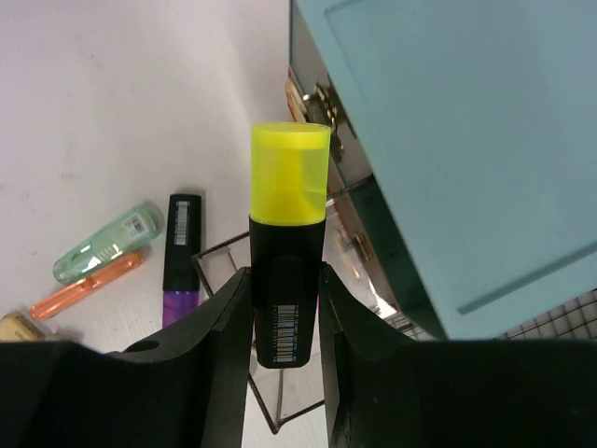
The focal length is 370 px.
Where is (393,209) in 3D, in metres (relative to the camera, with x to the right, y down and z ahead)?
(0.036, -0.007, 0.145)

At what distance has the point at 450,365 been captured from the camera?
0.032 m

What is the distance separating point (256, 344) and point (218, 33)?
0.249 metres

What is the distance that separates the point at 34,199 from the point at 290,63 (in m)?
0.225

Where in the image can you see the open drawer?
(270, 373)

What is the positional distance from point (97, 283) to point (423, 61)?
0.833 feet

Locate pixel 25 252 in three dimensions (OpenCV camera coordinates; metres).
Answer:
(-0.212, 0.020, 0.281)

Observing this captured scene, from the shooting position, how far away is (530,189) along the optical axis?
0.486 feet

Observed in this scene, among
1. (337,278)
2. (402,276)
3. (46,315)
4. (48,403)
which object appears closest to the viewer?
(48,403)

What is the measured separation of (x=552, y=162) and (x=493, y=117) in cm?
3.1

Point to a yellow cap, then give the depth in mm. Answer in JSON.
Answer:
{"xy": [290, 177], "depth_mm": 118}

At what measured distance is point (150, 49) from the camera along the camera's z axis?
0.286m

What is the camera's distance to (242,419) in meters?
0.102

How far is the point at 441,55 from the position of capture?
0.147 meters

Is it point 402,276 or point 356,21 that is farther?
point 402,276

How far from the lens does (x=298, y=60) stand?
0.596 ft

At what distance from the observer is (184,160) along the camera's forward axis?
28.6 cm

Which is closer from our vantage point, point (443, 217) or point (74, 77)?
point (443, 217)

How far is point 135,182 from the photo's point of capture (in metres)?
0.284
